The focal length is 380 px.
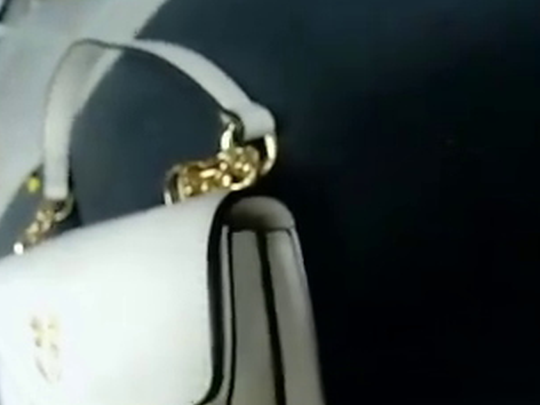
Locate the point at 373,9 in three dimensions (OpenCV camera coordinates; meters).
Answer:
(0.037, -0.067, 0.115)

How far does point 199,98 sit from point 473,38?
0.353 feet

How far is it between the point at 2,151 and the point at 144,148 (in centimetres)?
251.6

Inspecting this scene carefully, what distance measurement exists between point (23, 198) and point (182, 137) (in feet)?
0.594

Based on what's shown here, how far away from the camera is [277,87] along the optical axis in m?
0.135

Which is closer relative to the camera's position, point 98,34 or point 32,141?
point 98,34

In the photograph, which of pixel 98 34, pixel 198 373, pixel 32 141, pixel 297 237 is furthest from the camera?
pixel 32 141

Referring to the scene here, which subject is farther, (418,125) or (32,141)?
(32,141)

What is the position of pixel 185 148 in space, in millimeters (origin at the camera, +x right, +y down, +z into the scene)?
(-35, -24, 158)

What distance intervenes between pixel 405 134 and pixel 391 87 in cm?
1.6

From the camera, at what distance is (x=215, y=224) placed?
114 millimetres

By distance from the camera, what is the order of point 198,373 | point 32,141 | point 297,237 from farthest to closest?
point 32,141, point 297,237, point 198,373

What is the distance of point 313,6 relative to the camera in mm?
126

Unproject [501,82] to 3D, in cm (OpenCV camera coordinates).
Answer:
(7.1, -3.9, 9.5)

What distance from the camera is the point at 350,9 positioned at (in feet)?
0.391

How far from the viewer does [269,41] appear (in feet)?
0.447

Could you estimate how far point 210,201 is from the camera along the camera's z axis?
0.392 feet

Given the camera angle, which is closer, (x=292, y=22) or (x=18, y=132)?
(x=292, y=22)

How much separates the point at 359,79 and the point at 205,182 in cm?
6.6

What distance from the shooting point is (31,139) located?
177.6 cm

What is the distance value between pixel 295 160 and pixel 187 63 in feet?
0.208

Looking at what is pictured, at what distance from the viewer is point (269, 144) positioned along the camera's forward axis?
0.448 ft

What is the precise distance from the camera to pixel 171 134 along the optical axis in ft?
0.534
